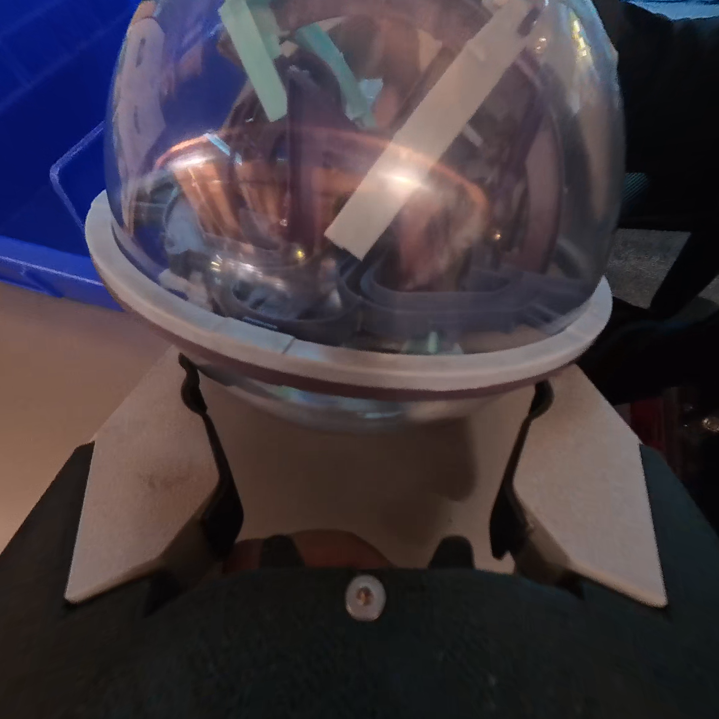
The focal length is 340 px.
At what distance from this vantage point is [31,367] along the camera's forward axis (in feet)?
0.697

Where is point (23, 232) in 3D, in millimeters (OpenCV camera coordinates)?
(-256, -96, 267)

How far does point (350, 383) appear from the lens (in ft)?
0.203

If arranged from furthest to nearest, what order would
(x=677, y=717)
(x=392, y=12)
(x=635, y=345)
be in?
(x=635, y=345), (x=392, y=12), (x=677, y=717)

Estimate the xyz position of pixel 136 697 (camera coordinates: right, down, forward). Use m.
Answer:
(-0.027, 0.041, 0.041)

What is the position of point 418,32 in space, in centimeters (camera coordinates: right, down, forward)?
(1.1, -6.0, 6.3)

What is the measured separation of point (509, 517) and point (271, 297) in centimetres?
6.5

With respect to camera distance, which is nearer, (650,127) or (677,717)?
(677,717)

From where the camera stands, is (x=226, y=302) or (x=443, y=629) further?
(x=226, y=302)

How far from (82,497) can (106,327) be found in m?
0.192

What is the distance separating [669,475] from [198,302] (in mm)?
105

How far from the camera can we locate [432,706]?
0.040 m

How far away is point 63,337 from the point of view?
0.725ft

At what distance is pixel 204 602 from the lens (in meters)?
0.050

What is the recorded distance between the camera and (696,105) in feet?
0.807

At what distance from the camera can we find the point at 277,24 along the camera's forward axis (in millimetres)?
65

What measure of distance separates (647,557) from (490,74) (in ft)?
0.299

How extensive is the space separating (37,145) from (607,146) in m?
0.393

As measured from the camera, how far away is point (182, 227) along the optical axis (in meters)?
0.070

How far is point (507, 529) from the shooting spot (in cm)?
6.9

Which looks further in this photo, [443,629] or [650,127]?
[650,127]

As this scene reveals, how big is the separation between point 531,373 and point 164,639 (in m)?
0.074

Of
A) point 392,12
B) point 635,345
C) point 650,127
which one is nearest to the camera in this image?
point 392,12
